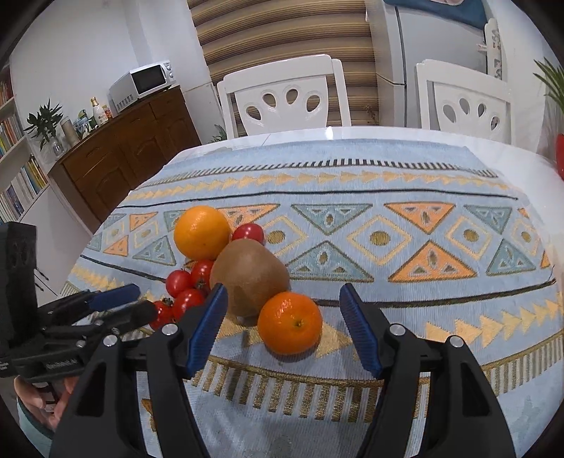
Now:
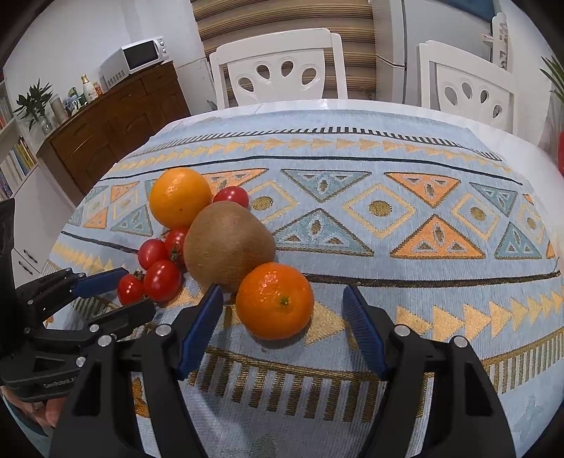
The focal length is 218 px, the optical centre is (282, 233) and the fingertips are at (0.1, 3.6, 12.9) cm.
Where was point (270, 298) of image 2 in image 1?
[286, 320]
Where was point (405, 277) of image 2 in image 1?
[401, 298]
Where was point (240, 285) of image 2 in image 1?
[260, 311]
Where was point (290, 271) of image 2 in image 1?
[302, 297]
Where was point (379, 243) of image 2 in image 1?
[378, 270]
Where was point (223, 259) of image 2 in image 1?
[247, 290]
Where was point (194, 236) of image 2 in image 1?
[220, 271]
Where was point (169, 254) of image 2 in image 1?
[195, 284]
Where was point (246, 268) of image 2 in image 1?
[266, 297]
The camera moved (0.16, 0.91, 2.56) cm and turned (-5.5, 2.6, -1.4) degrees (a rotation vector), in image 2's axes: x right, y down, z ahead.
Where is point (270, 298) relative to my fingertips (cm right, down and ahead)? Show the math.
In image 1: (286, 320)
Lens distortion: small
Without the rotation = (286, 320) rotated by (5.5, -2.6, 1.4) degrees = (274, 297)
Shift in x = 274 - 270 = 4 px, too small to triangulate
Estimated depth ≈ 10.1 cm
Right of the camera = (x - centre x) × depth / focal length = (270 - 282) × 10.1 / 218 = -0.6 cm
Down from the camera = (y - centre y) × depth / focal length = (298 - 233) × 10.1 / 218 = 3.0 cm
From the fingertips = (right, down, depth) - fingertips = (-0.6, 3.0, 10.1) - (0.1, 3.6, 12.9) = (-0.7, -0.6, -2.8) cm
Between the fingers? maybe
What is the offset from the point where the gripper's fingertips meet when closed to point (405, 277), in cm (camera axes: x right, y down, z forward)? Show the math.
In image 1: (401, 298)
Lens distortion: too large to triangulate
Estimated depth ≈ 12.7 cm
Right of the camera ≈ 8.2 cm
Down from the camera ≈ 2.9 cm
From the fingertips = (right, down, depth) - fingertips = (8.2, 2.9, 12.7) - (0.1, 3.6, 12.9) = (8.1, -0.7, -0.2) cm
Between the fingers? no
